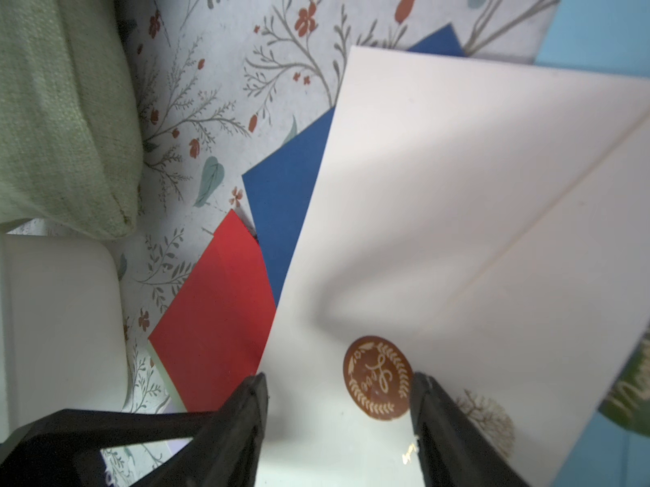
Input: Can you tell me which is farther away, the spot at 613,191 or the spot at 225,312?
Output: It's the spot at 225,312.
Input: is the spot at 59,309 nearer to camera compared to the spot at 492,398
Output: no
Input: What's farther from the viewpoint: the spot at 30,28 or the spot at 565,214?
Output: The spot at 30,28 sits farther back.
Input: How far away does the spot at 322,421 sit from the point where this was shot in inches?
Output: The camera is 4.6 inches from the spot at 322,421.
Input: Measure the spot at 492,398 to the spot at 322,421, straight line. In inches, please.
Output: I get 2.6 inches.
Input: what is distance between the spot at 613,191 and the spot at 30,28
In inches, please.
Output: Looks like 9.3 inches.
